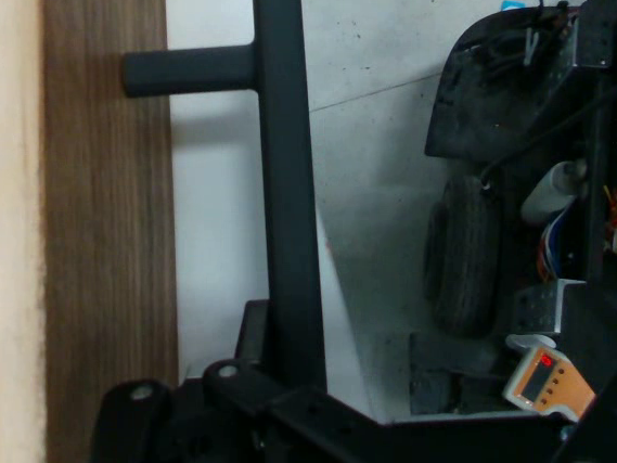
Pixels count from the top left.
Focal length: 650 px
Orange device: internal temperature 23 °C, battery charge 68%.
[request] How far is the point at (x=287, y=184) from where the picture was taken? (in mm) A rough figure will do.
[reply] 182
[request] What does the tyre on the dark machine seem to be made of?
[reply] It seems to be made of black rubber.
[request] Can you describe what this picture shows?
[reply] A black metal bar runs down the middle of the view, with a wood-grain surface on the left and a dark wheeled machine with wires and an orange device on a pale floor to the right.
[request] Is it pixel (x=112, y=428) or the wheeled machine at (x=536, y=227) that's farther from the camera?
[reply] wheeled machine at (x=536, y=227)
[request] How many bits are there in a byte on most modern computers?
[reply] Eight bits
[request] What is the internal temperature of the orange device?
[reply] The orange device's internal temperature is 23 °C.
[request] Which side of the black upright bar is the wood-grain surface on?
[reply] To its left
